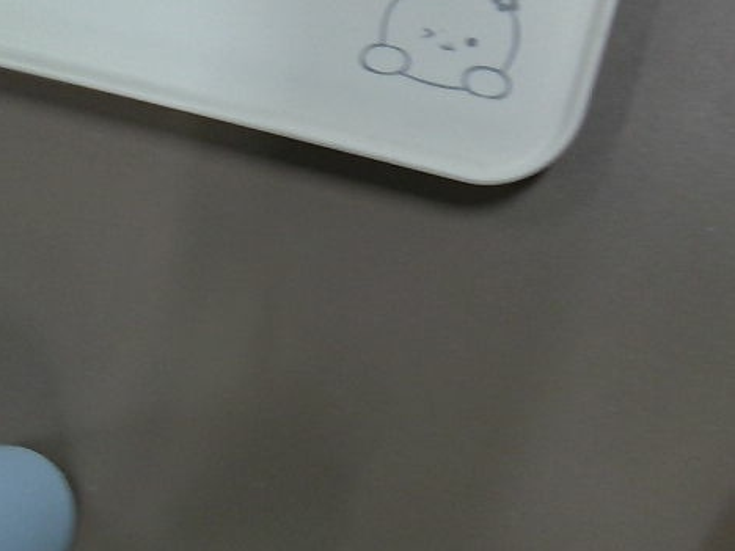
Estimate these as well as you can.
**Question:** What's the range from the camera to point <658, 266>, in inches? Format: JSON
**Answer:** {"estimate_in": 10.7}

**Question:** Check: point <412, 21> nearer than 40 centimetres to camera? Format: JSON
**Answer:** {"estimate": true}

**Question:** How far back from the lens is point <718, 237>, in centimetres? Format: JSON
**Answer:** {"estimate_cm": 26.9}

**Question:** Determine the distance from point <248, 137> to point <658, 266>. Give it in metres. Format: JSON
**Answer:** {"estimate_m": 0.167}

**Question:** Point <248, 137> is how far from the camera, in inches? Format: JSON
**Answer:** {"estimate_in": 11.7}

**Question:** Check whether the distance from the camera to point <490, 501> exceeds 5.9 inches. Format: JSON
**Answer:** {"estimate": true}

